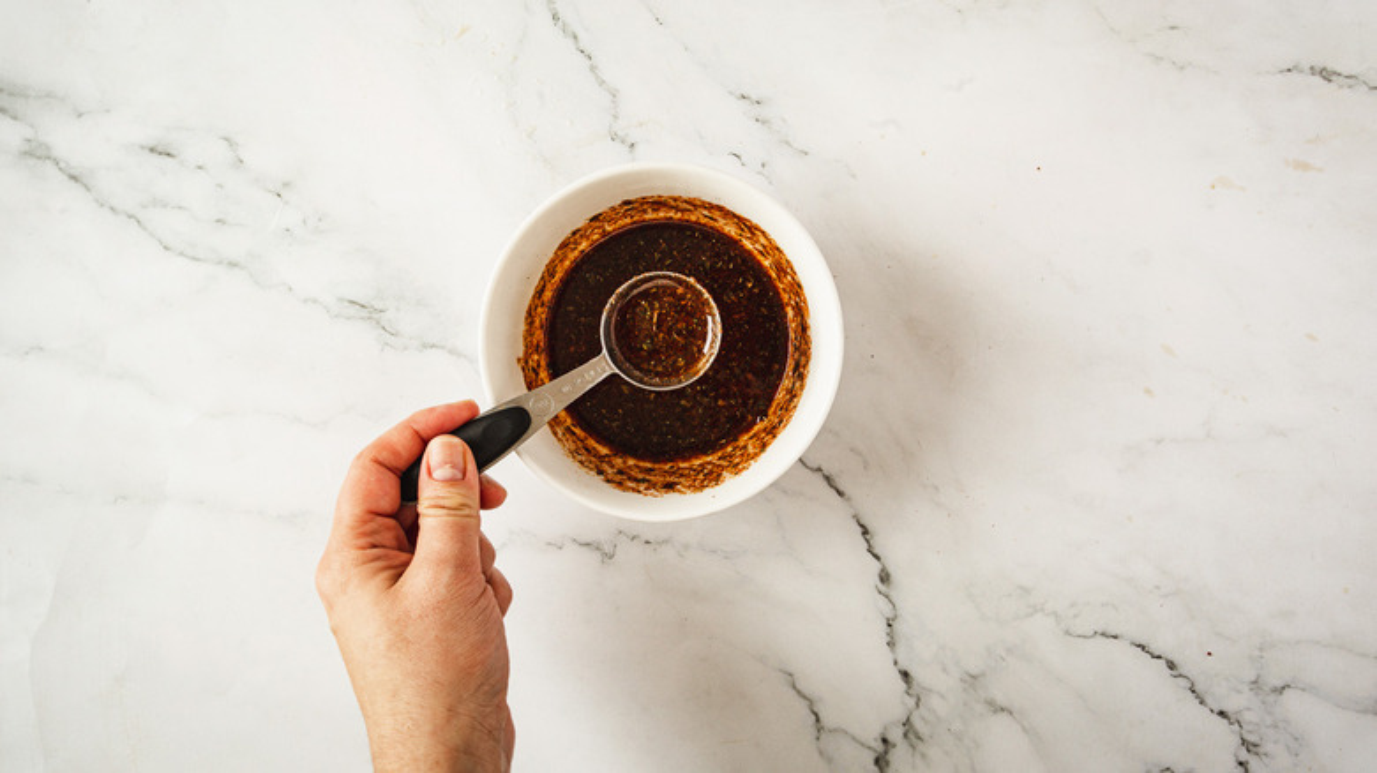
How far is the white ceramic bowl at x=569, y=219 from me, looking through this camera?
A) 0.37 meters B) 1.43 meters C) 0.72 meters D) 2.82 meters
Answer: A) 0.37 meters
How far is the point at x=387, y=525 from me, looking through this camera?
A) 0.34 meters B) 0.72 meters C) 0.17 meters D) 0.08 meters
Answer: A) 0.34 meters
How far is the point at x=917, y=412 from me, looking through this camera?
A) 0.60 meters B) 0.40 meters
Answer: B) 0.40 meters
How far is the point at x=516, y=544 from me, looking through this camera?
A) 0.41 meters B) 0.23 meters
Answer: A) 0.41 meters
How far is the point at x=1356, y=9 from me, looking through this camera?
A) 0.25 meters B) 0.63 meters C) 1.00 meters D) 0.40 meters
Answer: D) 0.40 meters
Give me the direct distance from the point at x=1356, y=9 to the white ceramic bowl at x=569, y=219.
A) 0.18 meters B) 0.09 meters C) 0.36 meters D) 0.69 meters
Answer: C) 0.36 meters
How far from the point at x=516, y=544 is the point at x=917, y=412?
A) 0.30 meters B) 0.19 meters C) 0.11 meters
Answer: B) 0.19 meters
